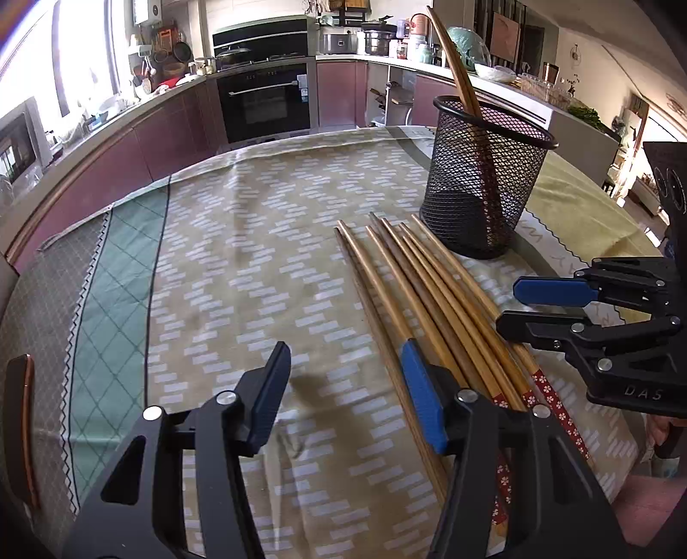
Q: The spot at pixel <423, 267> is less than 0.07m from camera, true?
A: no
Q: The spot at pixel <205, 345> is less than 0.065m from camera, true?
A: no
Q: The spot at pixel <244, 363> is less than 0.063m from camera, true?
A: no
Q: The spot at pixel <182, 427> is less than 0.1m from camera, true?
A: yes
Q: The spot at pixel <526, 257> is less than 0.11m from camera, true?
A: no
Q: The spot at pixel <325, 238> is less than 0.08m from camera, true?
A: no
